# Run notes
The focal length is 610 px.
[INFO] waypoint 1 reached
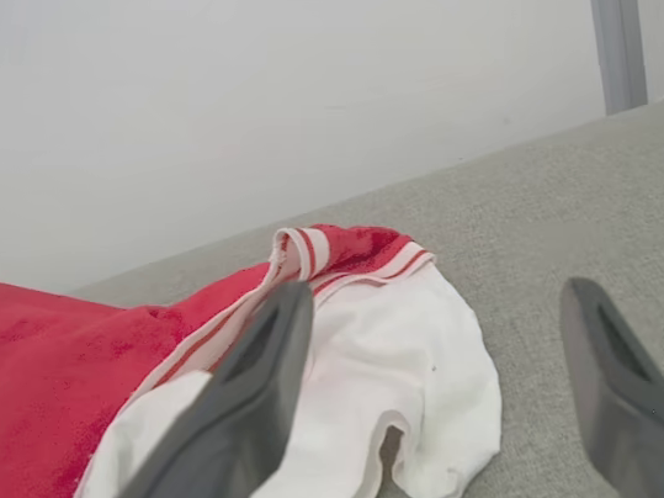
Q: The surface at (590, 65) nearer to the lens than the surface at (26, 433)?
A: no
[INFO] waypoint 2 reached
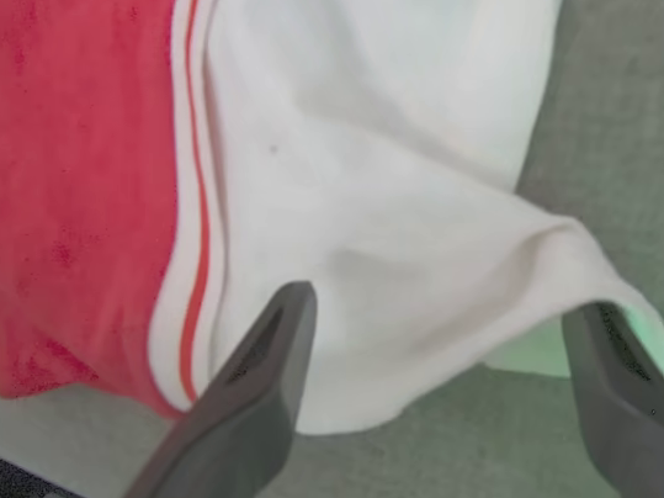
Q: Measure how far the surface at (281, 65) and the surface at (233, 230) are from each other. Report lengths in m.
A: around 0.039 m
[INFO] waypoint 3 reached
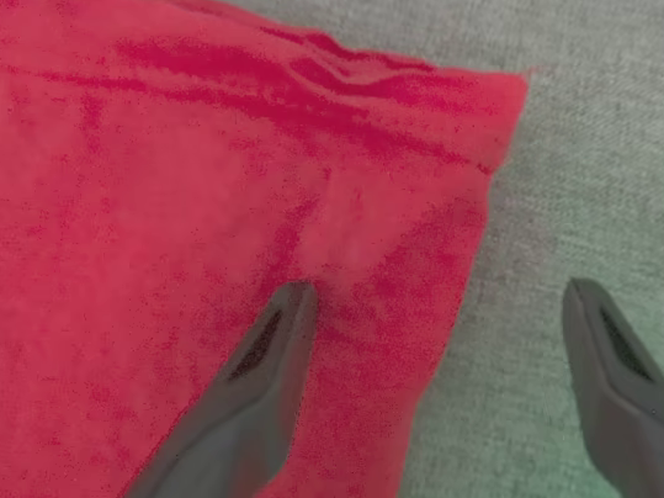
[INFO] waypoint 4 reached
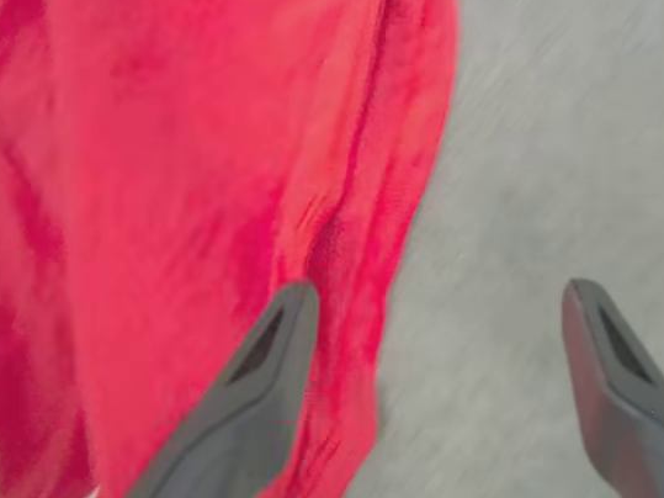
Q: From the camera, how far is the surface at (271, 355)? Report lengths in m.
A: around 0.095 m
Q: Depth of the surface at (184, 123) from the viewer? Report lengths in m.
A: around 0.250 m
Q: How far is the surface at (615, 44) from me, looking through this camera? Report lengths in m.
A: around 0.235 m
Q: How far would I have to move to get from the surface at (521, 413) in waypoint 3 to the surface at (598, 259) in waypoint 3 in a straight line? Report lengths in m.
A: around 0.041 m
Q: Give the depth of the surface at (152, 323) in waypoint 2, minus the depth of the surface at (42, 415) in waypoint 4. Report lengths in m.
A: -0.094 m
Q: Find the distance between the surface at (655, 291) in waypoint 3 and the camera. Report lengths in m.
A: around 0.139 m
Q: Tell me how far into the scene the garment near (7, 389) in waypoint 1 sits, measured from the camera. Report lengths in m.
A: around 0.257 m
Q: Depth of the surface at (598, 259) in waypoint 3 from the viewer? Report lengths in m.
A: around 0.141 m
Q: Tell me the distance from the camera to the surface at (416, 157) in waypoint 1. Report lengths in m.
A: around 0.609 m
